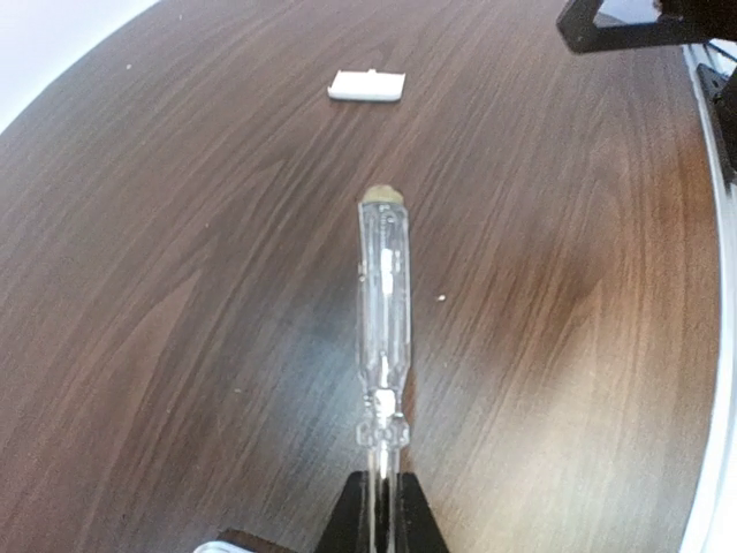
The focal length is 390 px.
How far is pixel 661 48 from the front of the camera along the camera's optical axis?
29.2cm

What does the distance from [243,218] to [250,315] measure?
5.8 centimetres

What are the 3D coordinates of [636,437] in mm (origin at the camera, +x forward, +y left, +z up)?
(137, -114, -66)

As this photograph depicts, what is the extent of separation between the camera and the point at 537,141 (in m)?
0.217

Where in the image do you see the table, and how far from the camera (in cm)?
(174, 289), 18.0 cm

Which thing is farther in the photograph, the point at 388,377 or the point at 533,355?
the point at 533,355

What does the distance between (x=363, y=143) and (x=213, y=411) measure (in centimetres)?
16.7

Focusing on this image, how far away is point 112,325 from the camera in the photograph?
0.566 ft

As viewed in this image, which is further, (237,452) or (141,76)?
(141,76)

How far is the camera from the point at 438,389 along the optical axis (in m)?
0.154

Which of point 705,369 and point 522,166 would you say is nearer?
point 705,369

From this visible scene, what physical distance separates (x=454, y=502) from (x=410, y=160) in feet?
0.571

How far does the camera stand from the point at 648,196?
19.5 centimetres

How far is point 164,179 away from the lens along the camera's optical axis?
0.217 meters

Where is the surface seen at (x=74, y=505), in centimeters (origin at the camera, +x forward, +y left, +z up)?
(12.9, 15.0, -10.7)

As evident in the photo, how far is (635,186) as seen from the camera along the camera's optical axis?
0.654 ft

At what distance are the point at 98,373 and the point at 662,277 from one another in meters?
0.302

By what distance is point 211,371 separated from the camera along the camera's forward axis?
0.527 feet
